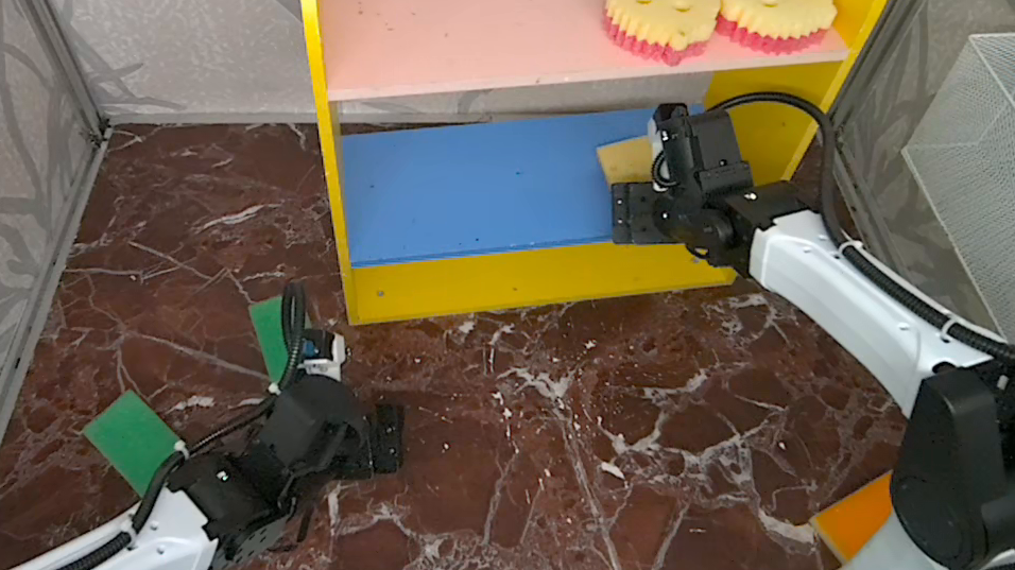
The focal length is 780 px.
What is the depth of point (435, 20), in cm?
75.7
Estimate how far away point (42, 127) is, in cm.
114.7
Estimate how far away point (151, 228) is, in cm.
110.7
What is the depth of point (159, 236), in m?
1.100
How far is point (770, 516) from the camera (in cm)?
85.4
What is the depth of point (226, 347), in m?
0.988
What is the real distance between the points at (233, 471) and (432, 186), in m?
0.434
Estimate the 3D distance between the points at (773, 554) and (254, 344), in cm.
63.6
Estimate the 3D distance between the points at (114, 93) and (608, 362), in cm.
85.3
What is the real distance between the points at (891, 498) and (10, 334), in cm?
101.8
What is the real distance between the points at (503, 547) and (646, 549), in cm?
15.2
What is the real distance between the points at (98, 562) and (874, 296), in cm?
55.0
